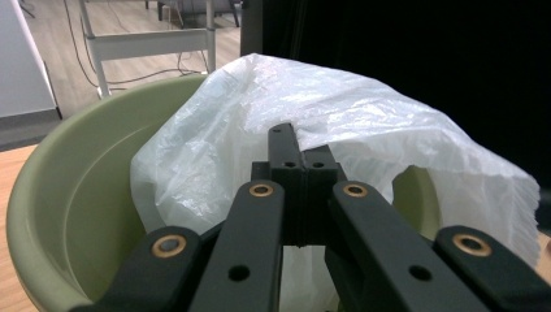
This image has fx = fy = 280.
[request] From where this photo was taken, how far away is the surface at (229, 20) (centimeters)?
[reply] 381.5cm
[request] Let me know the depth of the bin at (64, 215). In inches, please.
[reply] 5.8in
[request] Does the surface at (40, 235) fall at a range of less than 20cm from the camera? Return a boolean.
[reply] True
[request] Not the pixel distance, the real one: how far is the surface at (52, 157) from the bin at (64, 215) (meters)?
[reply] 0.030m
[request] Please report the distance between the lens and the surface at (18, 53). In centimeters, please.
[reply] 133.3cm
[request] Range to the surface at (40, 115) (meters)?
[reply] 1.496m
